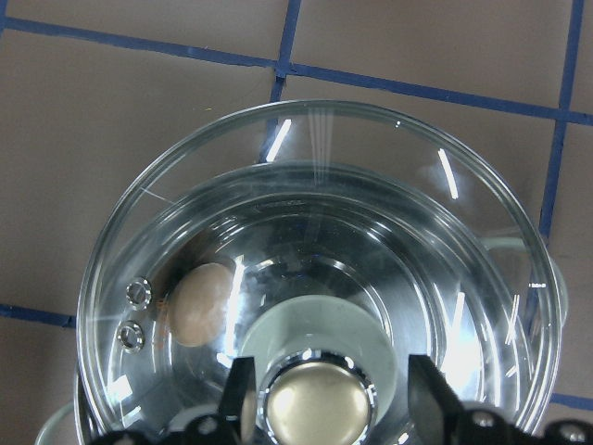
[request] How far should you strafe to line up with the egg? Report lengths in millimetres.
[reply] Left: 66 mm
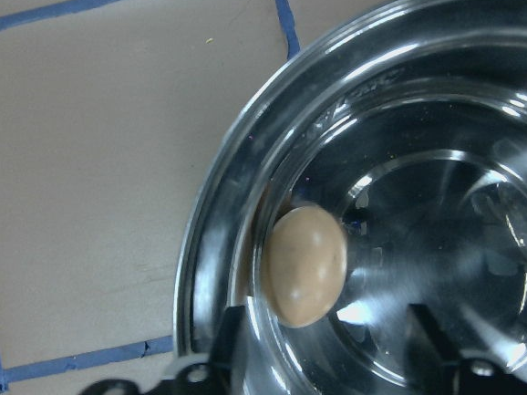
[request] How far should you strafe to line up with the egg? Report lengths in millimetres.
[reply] Left: 7 mm
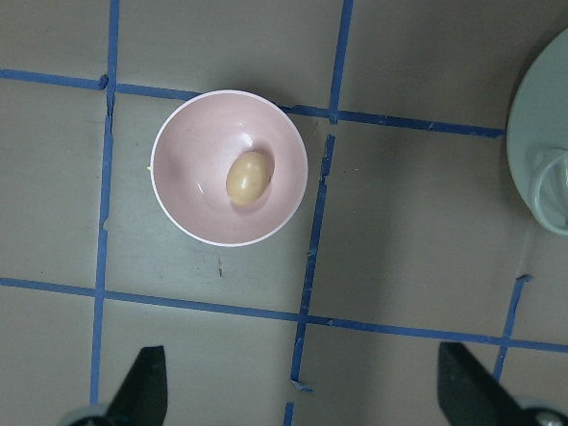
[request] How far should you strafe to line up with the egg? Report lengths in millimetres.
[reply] Left: 28 mm
